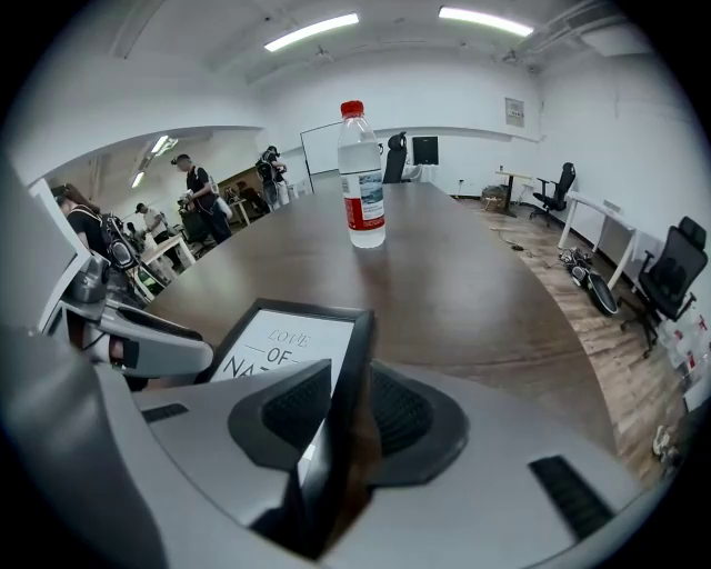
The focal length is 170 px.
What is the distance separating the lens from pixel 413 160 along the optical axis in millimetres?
2492

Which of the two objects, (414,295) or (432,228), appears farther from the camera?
(432,228)

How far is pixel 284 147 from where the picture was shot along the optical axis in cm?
298.5

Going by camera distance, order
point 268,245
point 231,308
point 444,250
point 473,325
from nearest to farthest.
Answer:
point 473,325 → point 231,308 → point 444,250 → point 268,245

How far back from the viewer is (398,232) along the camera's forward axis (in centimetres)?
32.9

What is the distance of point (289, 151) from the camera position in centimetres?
306.6

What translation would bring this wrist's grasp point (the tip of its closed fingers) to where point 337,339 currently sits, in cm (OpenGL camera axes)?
(-0.7, -0.1, -4.0)

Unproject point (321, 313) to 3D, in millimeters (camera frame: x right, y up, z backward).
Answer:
(-34, -37, -176)

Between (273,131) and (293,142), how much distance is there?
57.8cm

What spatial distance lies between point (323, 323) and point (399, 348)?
0.251 ft

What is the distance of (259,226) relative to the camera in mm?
571

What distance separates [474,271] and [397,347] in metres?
0.161

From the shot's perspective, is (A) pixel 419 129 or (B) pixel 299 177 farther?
(B) pixel 299 177

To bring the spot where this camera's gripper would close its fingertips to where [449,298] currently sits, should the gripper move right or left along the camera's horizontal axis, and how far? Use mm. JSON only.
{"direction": "right", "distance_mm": 117}

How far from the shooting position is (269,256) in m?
0.337

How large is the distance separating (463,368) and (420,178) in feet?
8.349

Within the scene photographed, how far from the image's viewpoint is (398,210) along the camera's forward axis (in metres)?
0.450

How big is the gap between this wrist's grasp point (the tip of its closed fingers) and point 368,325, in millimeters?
55

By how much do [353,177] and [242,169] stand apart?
4.867 m

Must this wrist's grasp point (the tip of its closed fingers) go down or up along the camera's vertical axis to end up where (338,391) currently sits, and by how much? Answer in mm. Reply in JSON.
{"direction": "down", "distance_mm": 30}

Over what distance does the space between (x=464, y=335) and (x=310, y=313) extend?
0.519ft

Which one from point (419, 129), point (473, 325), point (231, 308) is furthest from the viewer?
point (419, 129)

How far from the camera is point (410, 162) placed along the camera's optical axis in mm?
2637

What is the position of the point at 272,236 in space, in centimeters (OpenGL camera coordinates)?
(-22.6, 12.3, -43.9)

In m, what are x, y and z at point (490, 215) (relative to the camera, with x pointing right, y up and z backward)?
(2.332, 1.100, -2.272)

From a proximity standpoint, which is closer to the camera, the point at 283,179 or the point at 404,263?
the point at 404,263

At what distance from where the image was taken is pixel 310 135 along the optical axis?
2.711 metres
